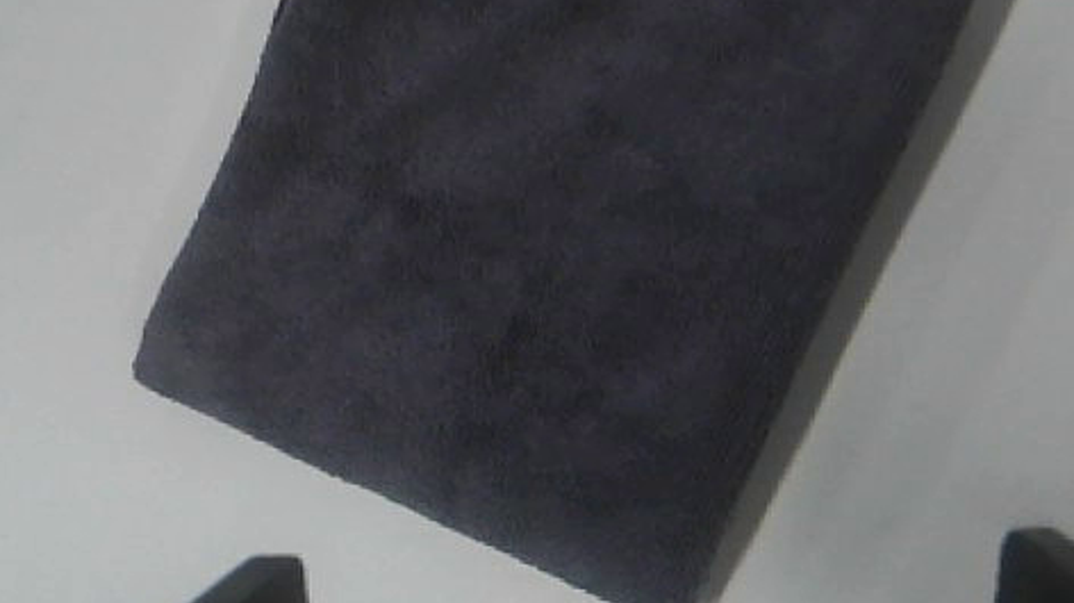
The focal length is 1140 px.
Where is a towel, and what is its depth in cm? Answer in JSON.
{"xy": [572, 212], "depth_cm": 23.9}
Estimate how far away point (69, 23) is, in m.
0.292
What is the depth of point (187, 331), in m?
0.259
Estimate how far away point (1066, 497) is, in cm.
23.1
